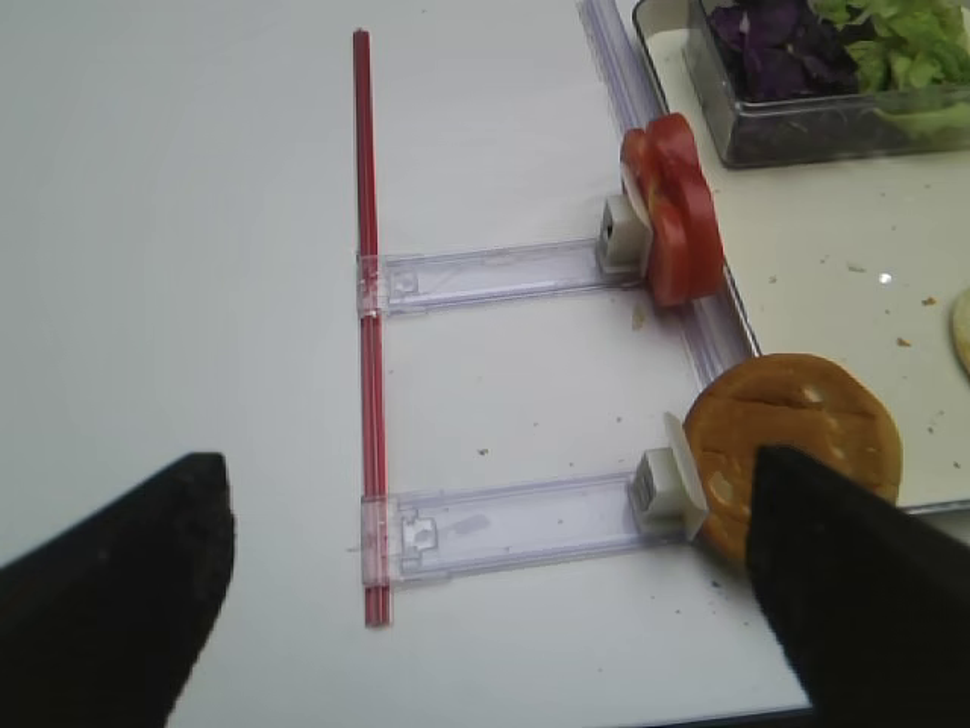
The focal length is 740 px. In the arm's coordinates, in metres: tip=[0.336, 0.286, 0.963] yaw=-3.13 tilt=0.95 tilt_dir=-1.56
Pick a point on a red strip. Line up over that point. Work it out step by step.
Red strip: at (372, 349)
Going straight down, the gripper lands at: (487, 686)
Gap right in the image ≈ -0.058 m
Gap up in the image ≈ 0.158 m
Image right, in the arm's axes = (cos(yaw), sin(yaw)) = (cos(-3.13), sin(-3.13)) = (-1.000, -0.012)
Image up, in the arm's axes = (-sin(yaw), cos(yaw)) = (0.012, -1.000)
Move = gap right × image right + gap up × image up = -0.058 × (-1.000, -0.012) + 0.158 × (0.012, -1.000) = (0.060, -0.157) m
Goal = tip + move = (0.336, 0.286) + (0.060, -0.157) = (0.396, 0.129) m
Distance to move = √(0.060² + (-0.157)²) = 0.168 m
Lined up already (within 0.02 m)? 0.168 ≥ 0.02, so no
